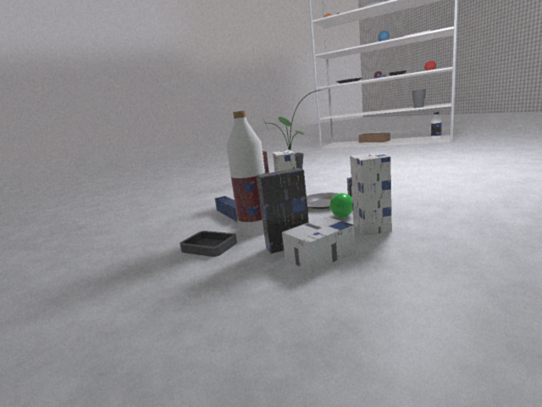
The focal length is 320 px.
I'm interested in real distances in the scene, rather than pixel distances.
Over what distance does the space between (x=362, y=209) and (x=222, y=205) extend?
477mm

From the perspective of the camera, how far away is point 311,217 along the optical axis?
3.031 feet

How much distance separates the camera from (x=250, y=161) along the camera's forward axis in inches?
30.80

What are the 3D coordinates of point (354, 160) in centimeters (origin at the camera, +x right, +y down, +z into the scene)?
(19.3, -9.9, 75.1)

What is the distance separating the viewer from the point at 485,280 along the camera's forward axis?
0.526 m

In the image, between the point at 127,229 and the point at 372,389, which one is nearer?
the point at 372,389

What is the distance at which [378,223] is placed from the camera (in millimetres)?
751

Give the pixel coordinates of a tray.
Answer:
(208, 241)

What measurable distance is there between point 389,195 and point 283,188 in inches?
9.64

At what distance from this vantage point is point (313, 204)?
102.6 centimetres

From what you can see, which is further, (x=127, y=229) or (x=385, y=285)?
(x=127, y=229)

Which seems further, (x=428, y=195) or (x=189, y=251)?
(x=428, y=195)

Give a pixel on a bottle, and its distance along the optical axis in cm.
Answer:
(245, 175), 78.9 cm

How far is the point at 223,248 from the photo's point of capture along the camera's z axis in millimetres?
756

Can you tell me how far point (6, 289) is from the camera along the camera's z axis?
27.77 inches

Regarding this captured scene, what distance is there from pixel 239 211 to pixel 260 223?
2.44 inches

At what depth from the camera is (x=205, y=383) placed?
1.276 ft

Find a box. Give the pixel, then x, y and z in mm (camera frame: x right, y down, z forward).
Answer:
(318, 242), at (91, 75, 615)

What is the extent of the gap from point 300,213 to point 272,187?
0.293ft

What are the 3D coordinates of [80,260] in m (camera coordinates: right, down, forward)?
(-0.477, 0.144, 0.815)
